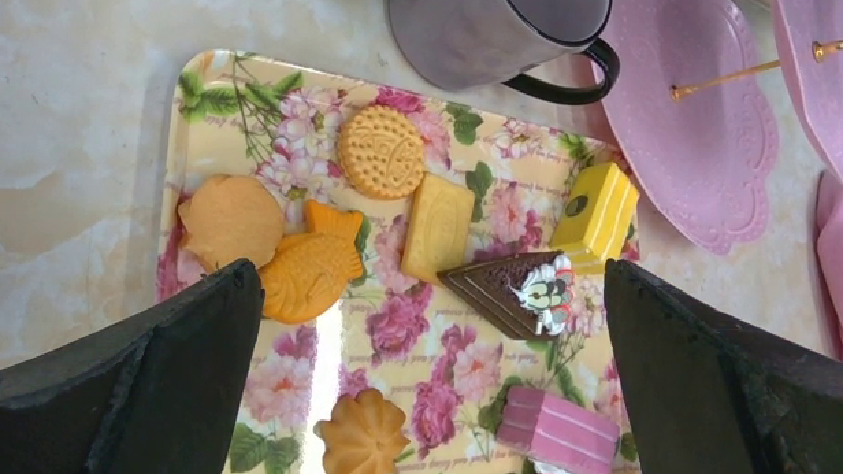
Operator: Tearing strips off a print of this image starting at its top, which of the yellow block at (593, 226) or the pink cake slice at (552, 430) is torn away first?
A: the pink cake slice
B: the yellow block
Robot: B
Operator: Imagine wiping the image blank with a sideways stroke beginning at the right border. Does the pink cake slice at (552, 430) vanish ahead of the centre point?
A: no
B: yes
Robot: B
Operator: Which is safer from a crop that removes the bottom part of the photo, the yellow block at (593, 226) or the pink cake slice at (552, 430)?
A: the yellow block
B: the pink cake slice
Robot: A
